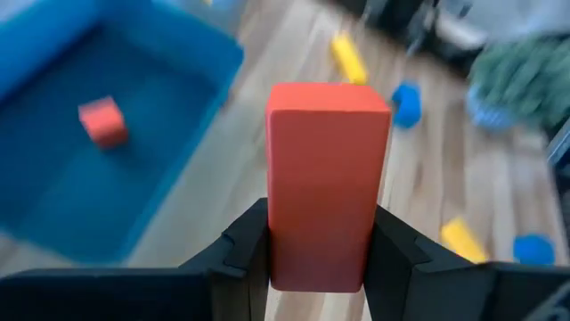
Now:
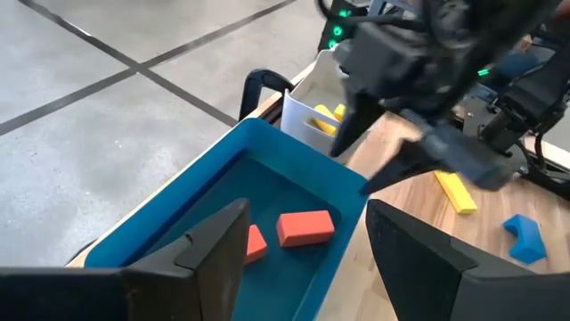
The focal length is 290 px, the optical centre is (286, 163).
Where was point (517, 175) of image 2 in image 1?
[414, 48]
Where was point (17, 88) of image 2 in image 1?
out of view
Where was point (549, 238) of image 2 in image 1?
[431, 105]
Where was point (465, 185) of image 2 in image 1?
[362, 59]
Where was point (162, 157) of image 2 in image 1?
hidden
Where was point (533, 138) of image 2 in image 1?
[434, 12]
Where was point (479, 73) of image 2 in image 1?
moved
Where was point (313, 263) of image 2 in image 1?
[191, 141]
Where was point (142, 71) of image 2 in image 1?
out of view
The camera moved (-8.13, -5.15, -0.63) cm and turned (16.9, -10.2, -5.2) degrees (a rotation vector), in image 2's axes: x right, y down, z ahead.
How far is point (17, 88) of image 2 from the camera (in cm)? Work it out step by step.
Same point in image 1: out of view, so can't triangulate
Estimated depth ≈ 151.2 cm
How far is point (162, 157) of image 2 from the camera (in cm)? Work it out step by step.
Same point in image 1: hidden, so can't triangulate
Estimated depth ≈ 141.5 cm
